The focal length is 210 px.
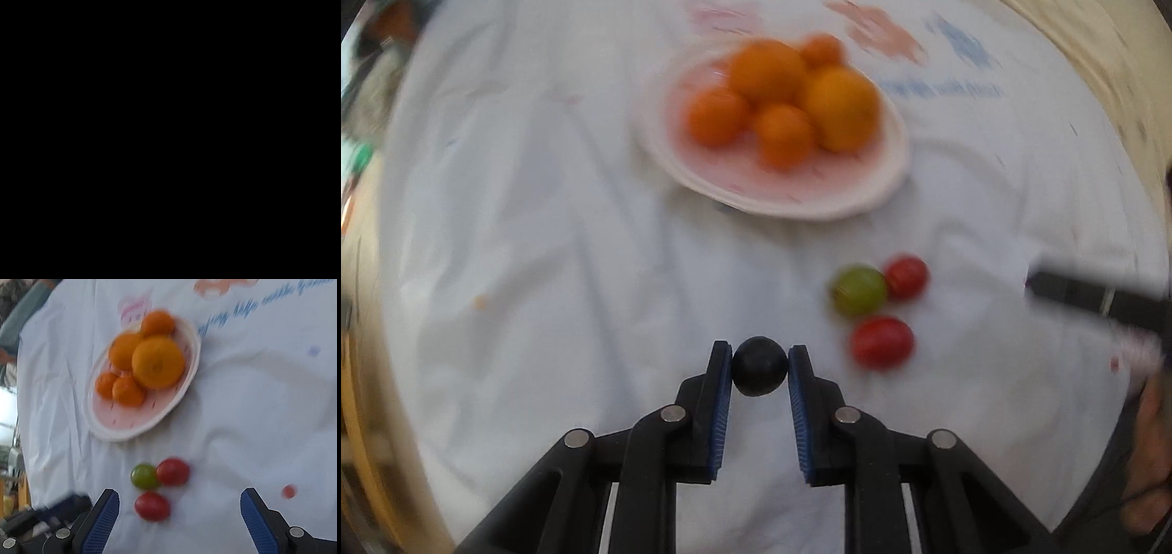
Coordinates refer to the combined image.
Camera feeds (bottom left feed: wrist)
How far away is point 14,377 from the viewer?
716mm

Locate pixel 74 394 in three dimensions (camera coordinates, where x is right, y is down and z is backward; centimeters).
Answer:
(-17.6, -4.5, -35.8)

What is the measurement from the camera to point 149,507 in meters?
0.19

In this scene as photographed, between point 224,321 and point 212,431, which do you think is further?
point 224,321

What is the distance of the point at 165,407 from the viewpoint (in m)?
0.25

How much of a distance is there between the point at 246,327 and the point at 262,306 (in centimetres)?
3.9

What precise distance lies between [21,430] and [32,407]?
67 mm

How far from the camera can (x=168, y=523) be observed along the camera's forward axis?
192 mm

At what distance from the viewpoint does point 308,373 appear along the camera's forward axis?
15.5cm

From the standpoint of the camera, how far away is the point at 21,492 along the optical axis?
4.039 feet

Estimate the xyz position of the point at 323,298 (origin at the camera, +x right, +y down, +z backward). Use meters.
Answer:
(0.176, -0.146, -0.159)

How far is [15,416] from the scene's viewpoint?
2.14m

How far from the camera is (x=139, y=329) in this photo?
30.8cm

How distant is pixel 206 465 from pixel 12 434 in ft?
8.88

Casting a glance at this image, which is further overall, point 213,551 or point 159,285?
point 159,285

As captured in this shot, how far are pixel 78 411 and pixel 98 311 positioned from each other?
24.6cm

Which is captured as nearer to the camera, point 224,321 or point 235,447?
point 235,447
